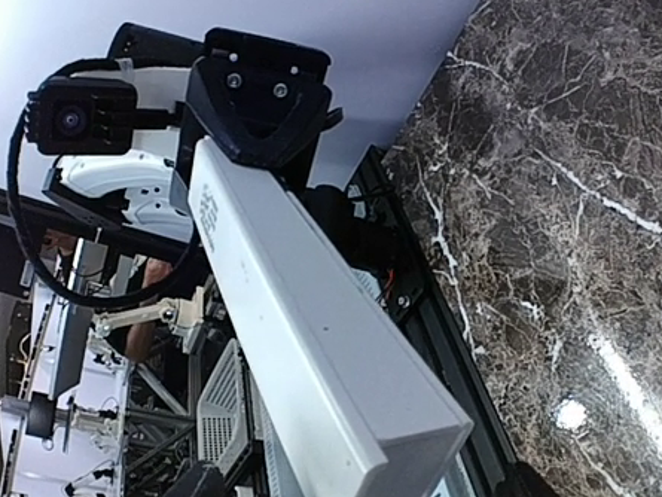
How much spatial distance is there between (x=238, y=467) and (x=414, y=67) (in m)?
0.758

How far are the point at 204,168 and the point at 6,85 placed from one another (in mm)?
639

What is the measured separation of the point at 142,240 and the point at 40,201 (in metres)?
0.185

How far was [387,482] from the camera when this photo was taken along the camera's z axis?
86mm

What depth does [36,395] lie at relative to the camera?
3.111m

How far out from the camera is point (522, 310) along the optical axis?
0.427 m

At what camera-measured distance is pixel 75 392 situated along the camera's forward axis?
332.8 centimetres

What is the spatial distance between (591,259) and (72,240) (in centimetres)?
86.6

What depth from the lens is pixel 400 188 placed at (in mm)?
675

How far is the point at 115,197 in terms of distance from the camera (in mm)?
534

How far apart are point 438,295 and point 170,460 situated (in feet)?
11.307

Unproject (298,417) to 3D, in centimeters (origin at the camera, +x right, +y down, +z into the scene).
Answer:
(-0.7, 3.4, 9.8)

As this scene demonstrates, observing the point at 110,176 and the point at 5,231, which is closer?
the point at 110,176

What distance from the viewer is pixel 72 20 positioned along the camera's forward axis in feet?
1.886

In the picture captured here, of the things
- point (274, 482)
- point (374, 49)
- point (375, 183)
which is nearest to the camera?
point (374, 49)

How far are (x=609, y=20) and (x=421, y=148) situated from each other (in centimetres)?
30.3

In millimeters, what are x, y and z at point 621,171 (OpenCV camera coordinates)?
(231, -60, 359)

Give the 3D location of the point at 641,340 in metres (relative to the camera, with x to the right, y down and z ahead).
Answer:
(0.218, 0.067, 0.310)

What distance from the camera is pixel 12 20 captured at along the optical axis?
0.554 meters

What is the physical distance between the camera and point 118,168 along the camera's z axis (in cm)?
44.2

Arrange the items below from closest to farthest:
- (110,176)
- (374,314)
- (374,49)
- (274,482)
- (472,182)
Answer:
1. (374,314)
2. (110,176)
3. (472,182)
4. (374,49)
5. (274,482)

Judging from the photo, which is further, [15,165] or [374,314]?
[15,165]

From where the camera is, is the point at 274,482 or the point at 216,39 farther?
the point at 274,482
